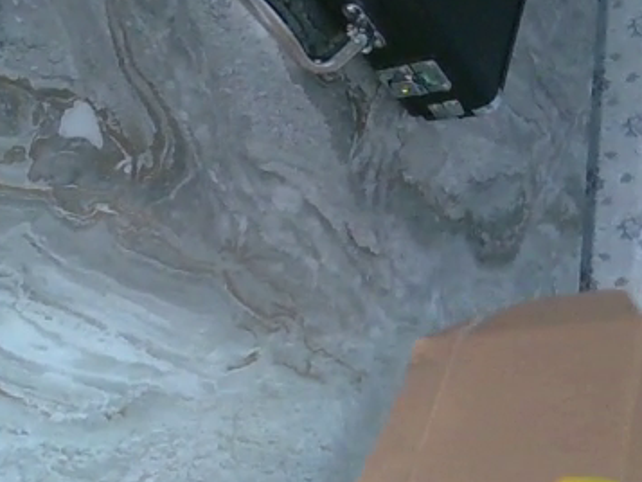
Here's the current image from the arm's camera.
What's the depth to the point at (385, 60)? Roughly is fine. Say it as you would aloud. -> Four hundred twenty-five millimetres.
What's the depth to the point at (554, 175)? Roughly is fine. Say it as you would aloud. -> Six hundred eighty-eight millimetres.
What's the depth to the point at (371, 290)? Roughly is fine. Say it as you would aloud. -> Four hundred fifty-six millimetres.
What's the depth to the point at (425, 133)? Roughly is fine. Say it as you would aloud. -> Five hundred seven millimetres.
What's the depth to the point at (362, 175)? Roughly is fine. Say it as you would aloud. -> Four hundred forty-nine millimetres.
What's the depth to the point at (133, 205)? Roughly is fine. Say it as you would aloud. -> Three hundred thirteen millimetres.
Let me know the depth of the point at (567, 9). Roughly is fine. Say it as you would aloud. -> Seven hundred fourteen millimetres.
